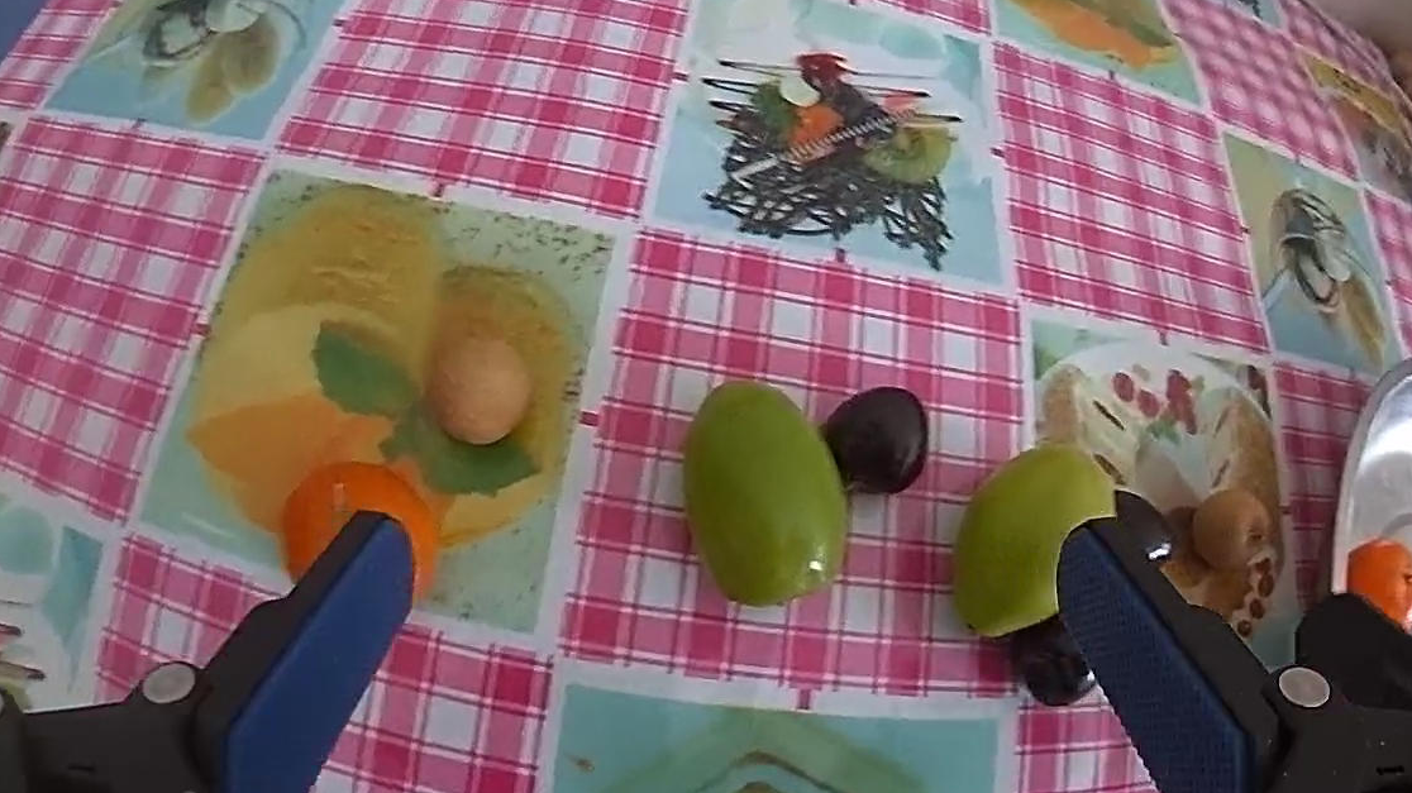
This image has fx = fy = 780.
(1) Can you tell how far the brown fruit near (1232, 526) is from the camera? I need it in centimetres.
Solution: It's roughly 19.0 cm from the lens.
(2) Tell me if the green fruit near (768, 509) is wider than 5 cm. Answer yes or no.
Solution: no
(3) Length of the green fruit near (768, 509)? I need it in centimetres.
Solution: I'd put the green fruit near (768, 509) at 5.2 cm.
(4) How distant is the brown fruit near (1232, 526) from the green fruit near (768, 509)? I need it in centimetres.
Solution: 14.7 cm
